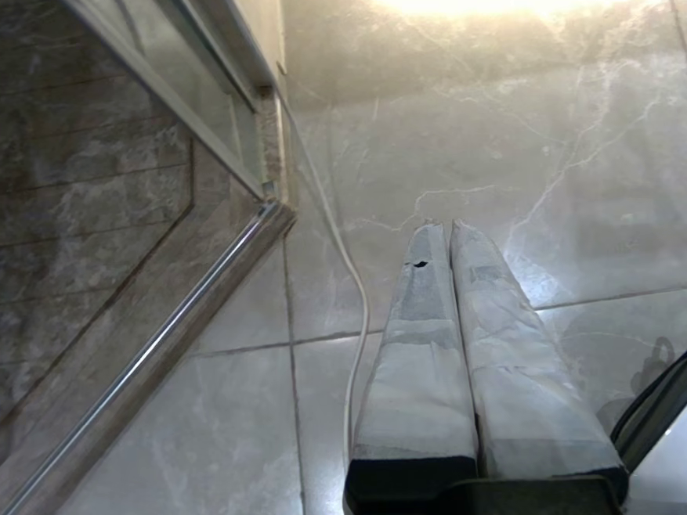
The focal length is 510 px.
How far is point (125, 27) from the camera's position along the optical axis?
0.39 m

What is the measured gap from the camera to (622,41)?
0.67m

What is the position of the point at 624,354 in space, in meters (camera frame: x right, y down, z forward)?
(0.329, 0.115, 0.561)

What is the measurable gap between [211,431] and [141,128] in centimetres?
40.9

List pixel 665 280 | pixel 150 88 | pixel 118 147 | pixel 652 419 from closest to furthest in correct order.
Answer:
1. pixel 652 419
2. pixel 150 88
3. pixel 665 280
4. pixel 118 147

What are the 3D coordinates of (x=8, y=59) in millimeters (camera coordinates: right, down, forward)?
(-468, -278, 771)

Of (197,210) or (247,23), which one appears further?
(197,210)

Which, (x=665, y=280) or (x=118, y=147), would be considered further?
(x=118, y=147)

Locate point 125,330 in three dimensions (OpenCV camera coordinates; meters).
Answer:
(-0.253, 0.087, 0.619)

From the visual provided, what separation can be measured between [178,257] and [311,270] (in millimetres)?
160

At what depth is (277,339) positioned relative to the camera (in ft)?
2.06

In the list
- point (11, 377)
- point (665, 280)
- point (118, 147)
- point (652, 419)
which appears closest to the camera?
point (652, 419)

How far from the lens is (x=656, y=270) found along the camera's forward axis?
1.905ft

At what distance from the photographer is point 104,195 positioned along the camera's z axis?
690 millimetres

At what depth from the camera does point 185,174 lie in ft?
2.26

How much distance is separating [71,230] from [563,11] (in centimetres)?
72.6

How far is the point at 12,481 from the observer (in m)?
0.59

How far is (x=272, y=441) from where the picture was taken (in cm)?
59.0

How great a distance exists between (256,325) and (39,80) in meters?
0.47

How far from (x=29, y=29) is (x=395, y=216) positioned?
59.1cm

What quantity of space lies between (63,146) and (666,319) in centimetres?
80.2

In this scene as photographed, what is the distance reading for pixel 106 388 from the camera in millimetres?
599
